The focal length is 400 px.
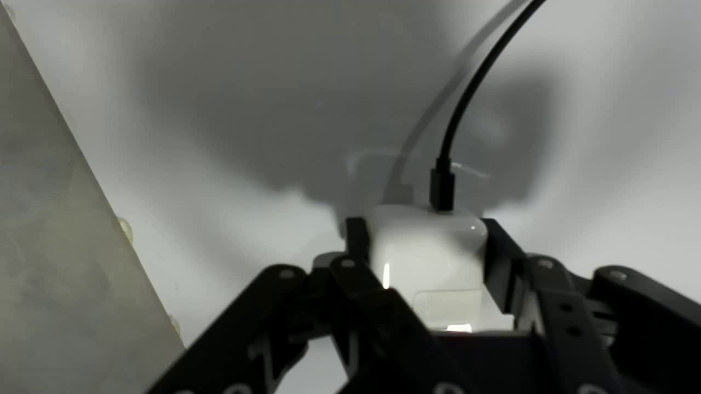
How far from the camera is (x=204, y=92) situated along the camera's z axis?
171 millimetres

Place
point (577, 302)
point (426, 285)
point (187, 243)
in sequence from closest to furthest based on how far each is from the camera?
point (577, 302), point (426, 285), point (187, 243)

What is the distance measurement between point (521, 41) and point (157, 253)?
185 millimetres

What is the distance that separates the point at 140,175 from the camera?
18.1 cm

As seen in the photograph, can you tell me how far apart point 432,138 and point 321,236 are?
6.6cm

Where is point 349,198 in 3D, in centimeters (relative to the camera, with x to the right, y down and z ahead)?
(-0.1, 0.0, 17.9)

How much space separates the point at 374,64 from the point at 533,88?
0.217 feet

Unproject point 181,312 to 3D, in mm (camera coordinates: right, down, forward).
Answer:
(-83, 55, 196)

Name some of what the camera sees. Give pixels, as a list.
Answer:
- cable (471, 90)

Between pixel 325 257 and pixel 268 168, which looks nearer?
pixel 325 257

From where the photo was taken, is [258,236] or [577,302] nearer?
[577,302]

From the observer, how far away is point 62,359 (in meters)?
0.21

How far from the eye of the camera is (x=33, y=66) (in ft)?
0.58

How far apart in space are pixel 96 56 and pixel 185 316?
4.85 inches

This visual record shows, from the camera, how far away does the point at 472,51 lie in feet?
0.53

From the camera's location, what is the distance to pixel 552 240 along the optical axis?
0.18 metres

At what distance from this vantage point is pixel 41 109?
182mm

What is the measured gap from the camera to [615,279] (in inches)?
4.54
